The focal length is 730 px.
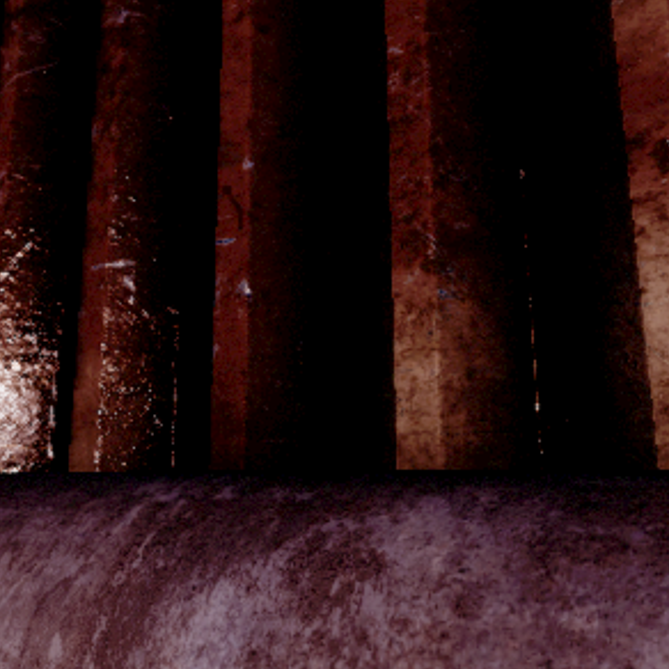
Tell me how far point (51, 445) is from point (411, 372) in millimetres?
1299

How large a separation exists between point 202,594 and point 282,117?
1.34 metres

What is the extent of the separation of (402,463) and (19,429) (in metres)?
1.34

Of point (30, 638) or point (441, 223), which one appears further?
point (441, 223)

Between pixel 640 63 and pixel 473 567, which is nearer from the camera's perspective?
pixel 473 567

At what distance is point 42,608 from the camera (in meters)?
1.04

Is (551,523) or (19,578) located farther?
(19,578)

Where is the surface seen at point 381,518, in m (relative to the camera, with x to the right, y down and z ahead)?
(0.06, 0.23, 0.92)

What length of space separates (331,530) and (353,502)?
0.19ft

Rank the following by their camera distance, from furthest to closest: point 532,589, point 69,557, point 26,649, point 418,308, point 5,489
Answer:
1. point 418,308
2. point 5,489
3. point 69,557
4. point 26,649
5. point 532,589

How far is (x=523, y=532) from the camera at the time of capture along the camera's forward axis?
2.71ft

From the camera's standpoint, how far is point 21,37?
97.9 inches

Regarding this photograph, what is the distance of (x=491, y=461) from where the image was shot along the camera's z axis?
1.52 m

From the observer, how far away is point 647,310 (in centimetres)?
135

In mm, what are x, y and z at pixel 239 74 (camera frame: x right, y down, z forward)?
(-256, -703, 1939)

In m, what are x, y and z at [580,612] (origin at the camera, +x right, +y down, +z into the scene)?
(0.24, 0.27, 0.72)

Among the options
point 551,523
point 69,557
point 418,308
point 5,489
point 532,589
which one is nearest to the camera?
point 532,589

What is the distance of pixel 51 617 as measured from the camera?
40.1 inches

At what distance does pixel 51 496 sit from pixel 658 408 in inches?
42.2

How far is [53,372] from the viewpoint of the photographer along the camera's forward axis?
2.33 metres

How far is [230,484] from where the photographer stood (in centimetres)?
114

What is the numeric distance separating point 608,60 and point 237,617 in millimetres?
1252

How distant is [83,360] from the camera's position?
2.07 m
